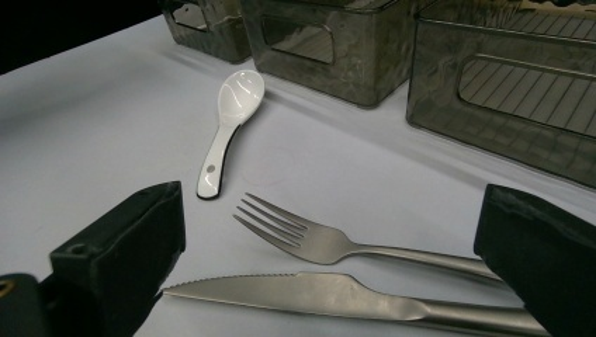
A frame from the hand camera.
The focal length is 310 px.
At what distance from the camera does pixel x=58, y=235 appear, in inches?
The depth is 8.0 inches.
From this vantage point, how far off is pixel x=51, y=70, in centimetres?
Looks like 43.3 centimetres.
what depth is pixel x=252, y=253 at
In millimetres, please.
I'd say 169 millimetres.
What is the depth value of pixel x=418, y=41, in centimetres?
Depth: 18.5 centimetres.
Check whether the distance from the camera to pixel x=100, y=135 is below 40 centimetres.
yes
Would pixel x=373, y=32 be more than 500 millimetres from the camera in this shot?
no
